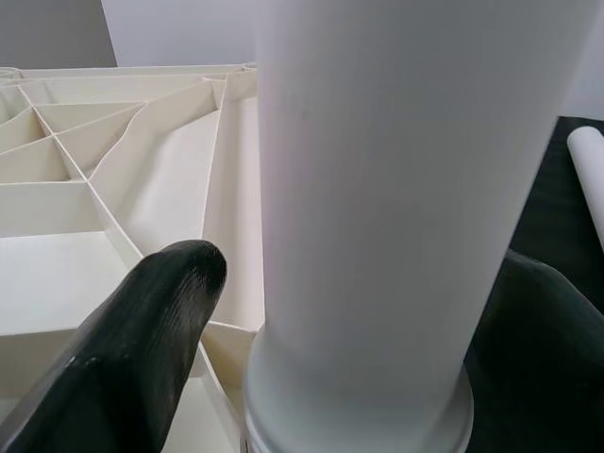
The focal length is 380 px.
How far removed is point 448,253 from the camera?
5.4 cm

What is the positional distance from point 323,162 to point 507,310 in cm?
4.6

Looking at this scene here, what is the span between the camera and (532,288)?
0.07 metres

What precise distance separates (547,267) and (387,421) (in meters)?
0.04

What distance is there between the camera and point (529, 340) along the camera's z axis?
0.06 metres

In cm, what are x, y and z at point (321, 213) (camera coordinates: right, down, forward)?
(0.3, -0.1, 5.3)

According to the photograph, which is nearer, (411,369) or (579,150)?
(411,369)

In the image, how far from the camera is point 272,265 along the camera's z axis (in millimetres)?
63

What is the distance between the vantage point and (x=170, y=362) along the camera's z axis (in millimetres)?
62

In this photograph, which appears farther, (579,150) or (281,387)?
(579,150)

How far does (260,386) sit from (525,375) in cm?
4.7

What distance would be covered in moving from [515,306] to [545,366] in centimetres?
1.1

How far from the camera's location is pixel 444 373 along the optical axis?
0.07 metres

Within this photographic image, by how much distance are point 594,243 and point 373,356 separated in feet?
0.76

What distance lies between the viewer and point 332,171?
1.98 inches

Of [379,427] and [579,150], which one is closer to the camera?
[379,427]

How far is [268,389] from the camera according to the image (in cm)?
7.2

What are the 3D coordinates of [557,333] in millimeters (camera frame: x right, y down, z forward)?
(41, 18, 61)

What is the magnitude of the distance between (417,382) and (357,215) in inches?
1.28

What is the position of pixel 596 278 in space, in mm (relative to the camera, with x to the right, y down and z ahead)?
(153, 29, 197)

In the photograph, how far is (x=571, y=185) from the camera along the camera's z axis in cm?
28.9
